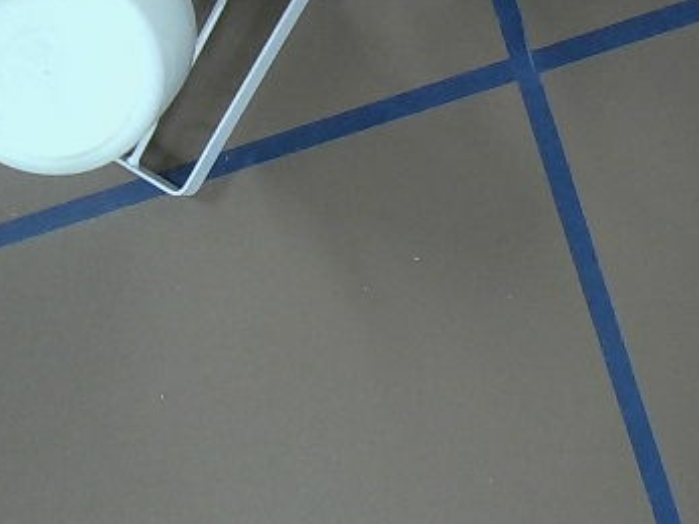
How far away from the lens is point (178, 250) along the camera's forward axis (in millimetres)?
416

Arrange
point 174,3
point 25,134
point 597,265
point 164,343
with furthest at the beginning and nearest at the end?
point 164,343
point 597,265
point 174,3
point 25,134

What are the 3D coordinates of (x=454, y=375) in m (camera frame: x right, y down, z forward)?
(0.044, 0.048, 0.396)

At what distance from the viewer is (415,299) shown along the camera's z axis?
397 mm

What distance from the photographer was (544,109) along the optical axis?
1.252 feet

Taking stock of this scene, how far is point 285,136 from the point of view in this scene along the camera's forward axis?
0.40 metres

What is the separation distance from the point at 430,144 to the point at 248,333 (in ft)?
0.37

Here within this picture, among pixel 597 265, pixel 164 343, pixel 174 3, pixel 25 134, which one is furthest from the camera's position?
pixel 164 343

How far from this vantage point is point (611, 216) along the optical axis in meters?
0.38

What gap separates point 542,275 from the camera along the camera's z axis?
1.267ft

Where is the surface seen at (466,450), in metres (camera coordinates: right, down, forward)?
(0.050, 0.080, 0.397)

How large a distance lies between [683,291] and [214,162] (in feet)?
0.67

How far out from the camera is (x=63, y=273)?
1.401ft

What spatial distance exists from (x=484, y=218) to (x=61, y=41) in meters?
0.20

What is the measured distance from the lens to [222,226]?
412 millimetres

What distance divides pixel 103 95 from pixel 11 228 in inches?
7.79

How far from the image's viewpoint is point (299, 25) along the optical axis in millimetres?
400

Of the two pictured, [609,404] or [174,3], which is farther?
[609,404]

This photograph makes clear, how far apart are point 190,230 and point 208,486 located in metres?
0.11

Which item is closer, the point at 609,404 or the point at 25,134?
the point at 25,134

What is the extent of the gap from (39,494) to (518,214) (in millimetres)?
246

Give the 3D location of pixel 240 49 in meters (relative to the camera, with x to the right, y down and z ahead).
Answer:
(-0.045, -0.090, 0.404)

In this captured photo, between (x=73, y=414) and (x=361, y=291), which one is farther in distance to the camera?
(x=73, y=414)
